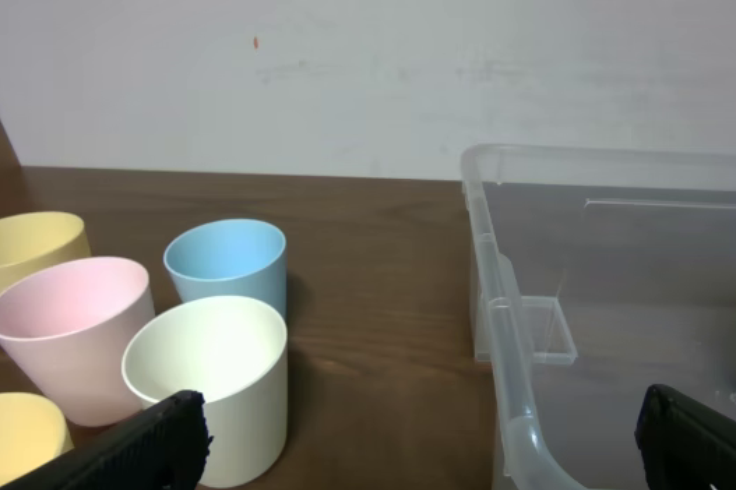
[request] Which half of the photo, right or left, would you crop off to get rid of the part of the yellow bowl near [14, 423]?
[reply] left
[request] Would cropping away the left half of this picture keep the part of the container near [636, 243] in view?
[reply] yes
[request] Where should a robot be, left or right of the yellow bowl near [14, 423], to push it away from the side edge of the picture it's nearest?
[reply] left
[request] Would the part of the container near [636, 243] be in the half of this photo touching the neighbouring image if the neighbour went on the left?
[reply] no
